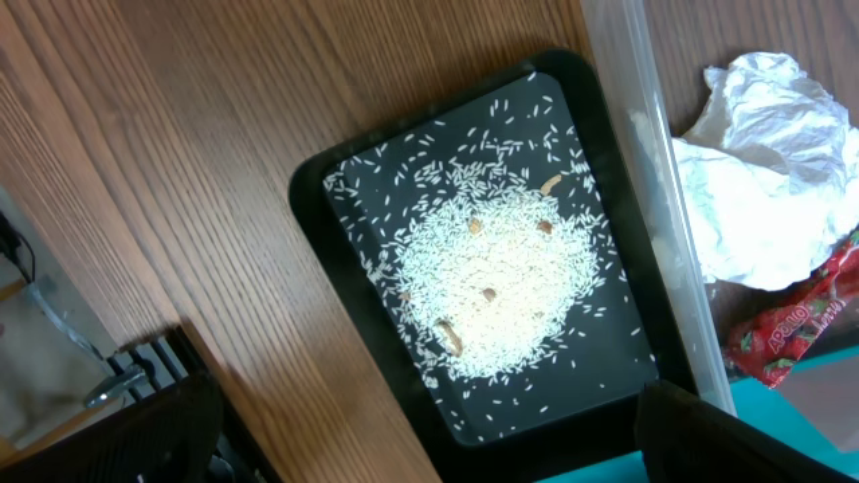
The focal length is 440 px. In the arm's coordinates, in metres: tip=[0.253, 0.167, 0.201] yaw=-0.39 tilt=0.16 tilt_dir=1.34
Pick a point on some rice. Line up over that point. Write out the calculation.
Rice: at (497, 274)
Going straight down, the gripper lands at: (438, 203)
Gap right in the image: about 0.042 m
Gap up in the image: about -0.050 m
Image right, in the arm's axes = (cos(yaw), sin(yaw)) = (cos(-0.39), sin(-0.39)) = (0.925, -0.380)
Image up, in the arm's axes = (-sin(yaw), cos(yaw)) = (0.380, 0.925)
Move = gap right * image right + gap up * image up = 0.042 * (0.925, -0.380) + (-0.050) * (0.380, 0.925) = (0.020, -0.062) m
Goal = tip + move = (0.253, 0.167) + (0.020, -0.062) = (0.273, 0.105) m
Length of the move = sqrt(0.020^2 + (-0.062)^2) = 0.065 m
Lined up already (within 0.02 m)? 0.065 >= 0.02, so no
